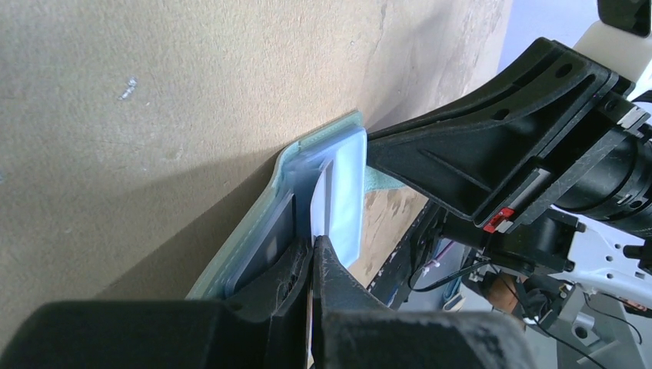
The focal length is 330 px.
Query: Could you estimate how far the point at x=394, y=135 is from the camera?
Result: The depth is 19.8 cm.
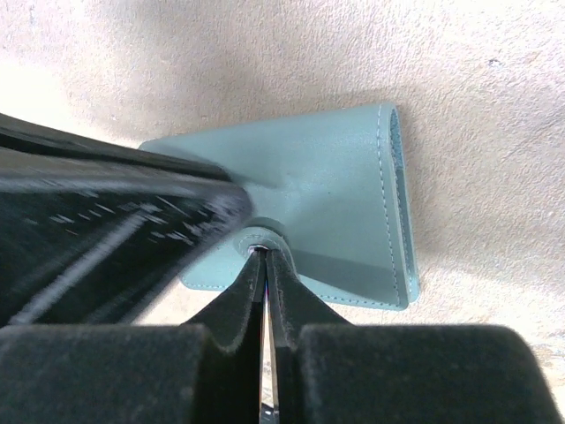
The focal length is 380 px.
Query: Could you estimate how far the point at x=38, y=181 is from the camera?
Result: The depth is 7.9 cm.
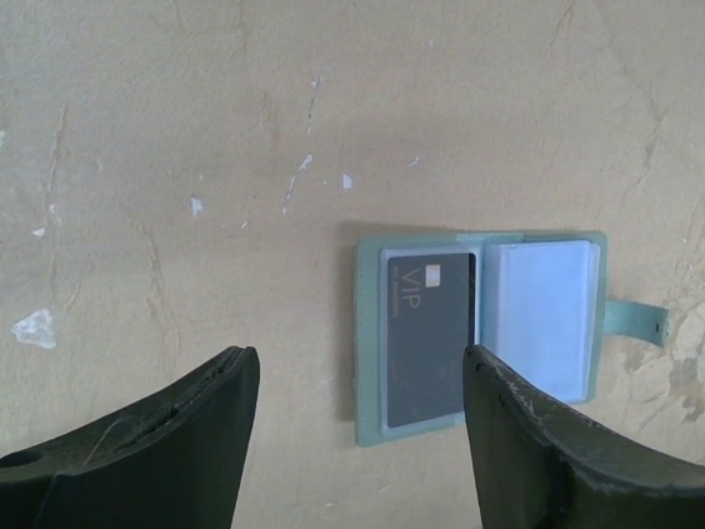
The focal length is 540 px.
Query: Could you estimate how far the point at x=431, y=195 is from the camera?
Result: The depth is 27.6 cm.
